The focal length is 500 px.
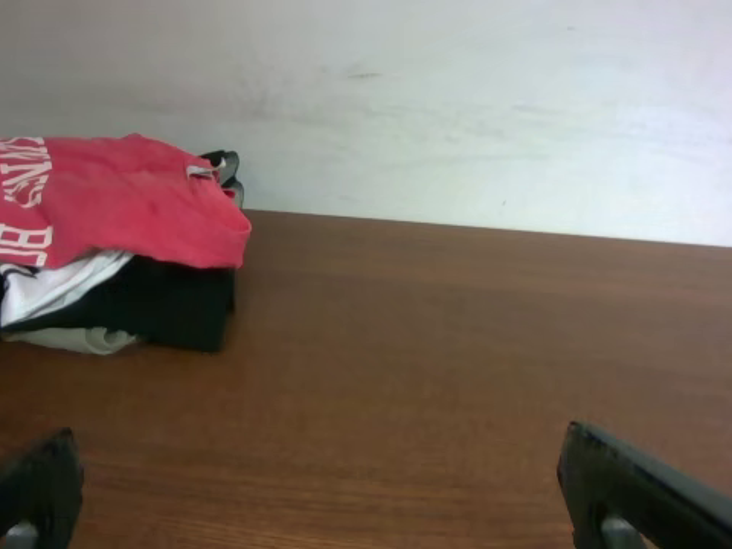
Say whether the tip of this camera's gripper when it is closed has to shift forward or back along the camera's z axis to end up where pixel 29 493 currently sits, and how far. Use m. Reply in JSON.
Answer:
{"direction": "back", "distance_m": 0.020}

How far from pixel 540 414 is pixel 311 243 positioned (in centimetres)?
30.7

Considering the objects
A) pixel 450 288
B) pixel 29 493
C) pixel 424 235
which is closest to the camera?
pixel 29 493

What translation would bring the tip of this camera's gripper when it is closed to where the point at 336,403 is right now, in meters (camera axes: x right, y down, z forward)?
(-0.012, 0.056, 0.249)

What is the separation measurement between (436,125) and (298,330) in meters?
0.301

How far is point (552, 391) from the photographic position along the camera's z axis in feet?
1.235

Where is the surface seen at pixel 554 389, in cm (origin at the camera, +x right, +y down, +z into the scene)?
(13.9, 8.5, 37.8)

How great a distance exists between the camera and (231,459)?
11.59 inches

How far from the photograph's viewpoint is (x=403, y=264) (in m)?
0.533

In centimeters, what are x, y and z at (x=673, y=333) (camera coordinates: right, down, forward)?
(27.0, 5.2, 45.8)

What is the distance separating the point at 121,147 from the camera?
19.00 inches

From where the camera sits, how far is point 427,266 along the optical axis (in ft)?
1.749

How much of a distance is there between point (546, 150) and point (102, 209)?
1.546ft

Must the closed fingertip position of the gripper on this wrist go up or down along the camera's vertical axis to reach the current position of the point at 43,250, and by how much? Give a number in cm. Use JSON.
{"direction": "up", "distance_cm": 5.2}

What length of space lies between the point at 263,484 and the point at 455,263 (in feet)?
1.093

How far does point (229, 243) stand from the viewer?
398mm

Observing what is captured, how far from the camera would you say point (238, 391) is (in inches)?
13.60

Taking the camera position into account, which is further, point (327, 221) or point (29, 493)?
point (327, 221)

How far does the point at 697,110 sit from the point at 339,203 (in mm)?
404

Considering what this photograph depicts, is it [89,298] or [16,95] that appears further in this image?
[16,95]

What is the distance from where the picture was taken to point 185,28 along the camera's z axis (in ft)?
1.742

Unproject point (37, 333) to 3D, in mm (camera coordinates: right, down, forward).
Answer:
(-248, 44, 352)

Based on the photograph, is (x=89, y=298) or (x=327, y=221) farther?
(x=327, y=221)

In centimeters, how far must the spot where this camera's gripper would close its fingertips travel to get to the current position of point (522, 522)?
23.1

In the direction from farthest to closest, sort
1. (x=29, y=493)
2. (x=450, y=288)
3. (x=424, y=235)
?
(x=424, y=235) → (x=450, y=288) → (x=29, y=493)

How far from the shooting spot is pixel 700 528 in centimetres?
6.5

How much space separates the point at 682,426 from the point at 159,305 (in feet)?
1.273
